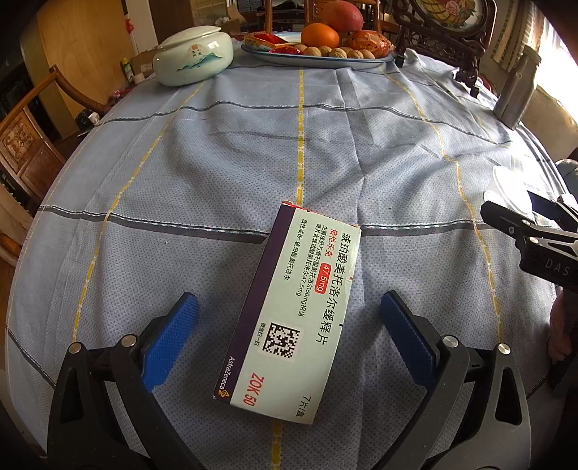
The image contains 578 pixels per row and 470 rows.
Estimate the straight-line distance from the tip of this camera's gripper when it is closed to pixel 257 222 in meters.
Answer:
0.045

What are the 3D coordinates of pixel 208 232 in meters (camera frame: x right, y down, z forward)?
(-0.050, 0.000, 0.132)

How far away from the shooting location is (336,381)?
0.288 ft

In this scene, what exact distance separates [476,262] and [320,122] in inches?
7.08

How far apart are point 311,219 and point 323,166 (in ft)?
0.222

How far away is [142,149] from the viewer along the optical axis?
183 millimetres

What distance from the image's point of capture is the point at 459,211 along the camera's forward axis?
0.138 metres

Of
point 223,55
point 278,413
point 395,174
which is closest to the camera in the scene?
point 278,413

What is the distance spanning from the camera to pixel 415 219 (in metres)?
0.135

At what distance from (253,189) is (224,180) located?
0.080ft

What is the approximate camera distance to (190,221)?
5.38 inches

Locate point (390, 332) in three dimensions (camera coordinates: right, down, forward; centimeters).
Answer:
(5.0, 5.0, 9.4)

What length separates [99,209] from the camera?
0.144m

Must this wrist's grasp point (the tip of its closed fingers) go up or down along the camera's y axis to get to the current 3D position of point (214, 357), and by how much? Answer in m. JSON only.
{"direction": "down", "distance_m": 0.028}

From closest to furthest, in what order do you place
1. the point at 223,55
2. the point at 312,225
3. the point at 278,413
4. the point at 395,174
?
1. the point at 278,413
2. the point at 312,225
3. the point at 395,174
4. the point at 223,55

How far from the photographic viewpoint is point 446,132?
7.67 inches

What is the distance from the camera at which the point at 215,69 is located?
25.8cm

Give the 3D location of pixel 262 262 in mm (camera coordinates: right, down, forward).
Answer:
(-12, 14, 99)

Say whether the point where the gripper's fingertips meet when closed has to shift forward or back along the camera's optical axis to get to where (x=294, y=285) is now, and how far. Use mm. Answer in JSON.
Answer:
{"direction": "back", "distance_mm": 35}

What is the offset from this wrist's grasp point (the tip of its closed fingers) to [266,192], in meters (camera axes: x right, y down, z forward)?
(-0.015, -0.061, 0.016)

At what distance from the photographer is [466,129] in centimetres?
21.1

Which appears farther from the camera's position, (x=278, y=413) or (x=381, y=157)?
(x=381, y=157)

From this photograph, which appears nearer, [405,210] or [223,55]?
[405,210]

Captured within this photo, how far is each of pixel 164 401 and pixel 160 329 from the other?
0.054 m

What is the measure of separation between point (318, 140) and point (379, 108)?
4.09 inches

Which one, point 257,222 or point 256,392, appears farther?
point 257,222
